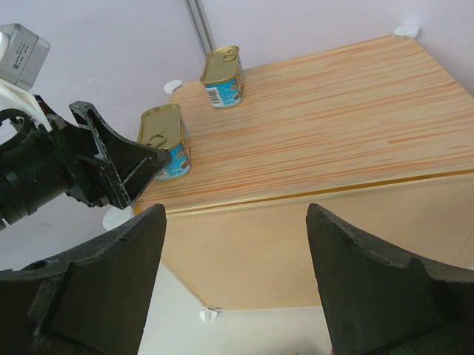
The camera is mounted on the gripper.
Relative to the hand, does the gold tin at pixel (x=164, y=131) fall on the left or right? left
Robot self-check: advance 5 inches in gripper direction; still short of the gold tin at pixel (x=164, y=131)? yes
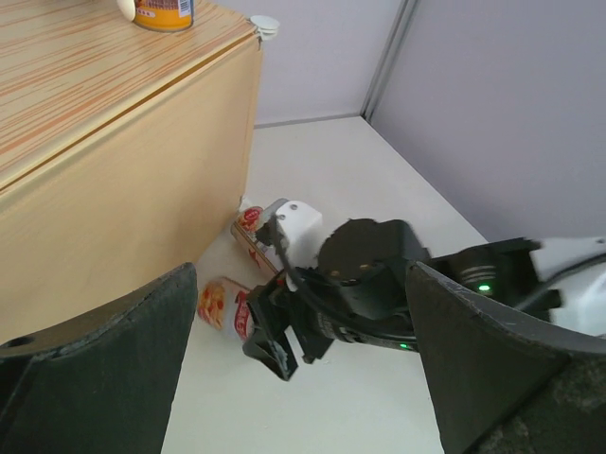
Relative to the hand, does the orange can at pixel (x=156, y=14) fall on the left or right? left
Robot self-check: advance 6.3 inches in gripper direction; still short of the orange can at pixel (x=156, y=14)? yes
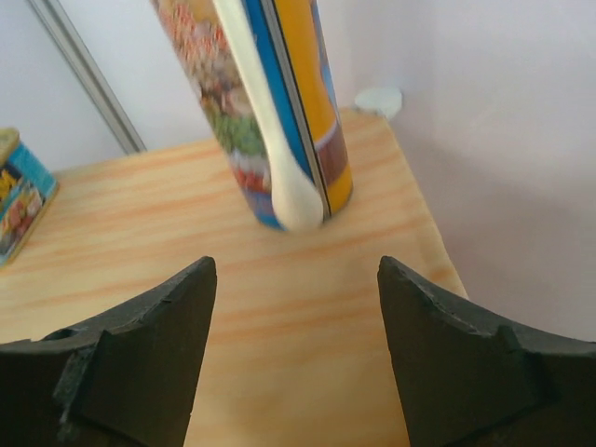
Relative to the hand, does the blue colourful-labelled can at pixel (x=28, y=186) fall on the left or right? left
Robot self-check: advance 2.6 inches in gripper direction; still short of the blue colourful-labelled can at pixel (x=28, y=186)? yes
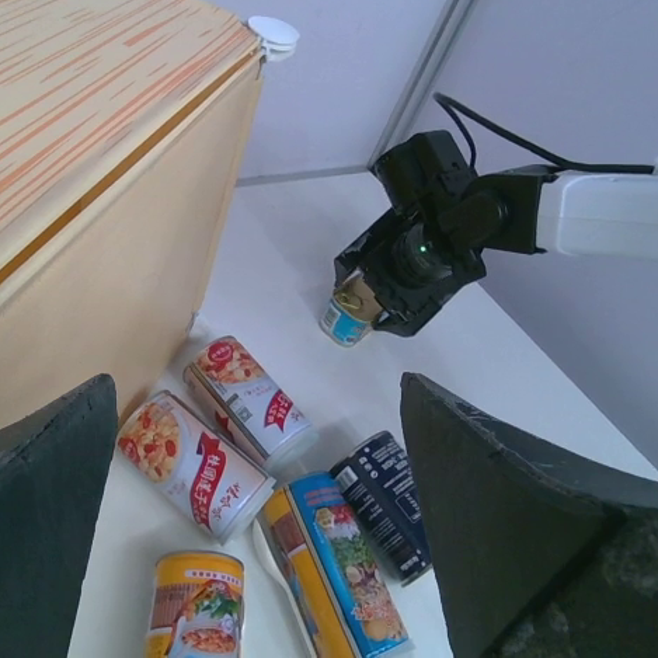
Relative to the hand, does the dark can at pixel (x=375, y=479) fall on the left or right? right
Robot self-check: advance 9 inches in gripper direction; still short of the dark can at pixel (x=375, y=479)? no
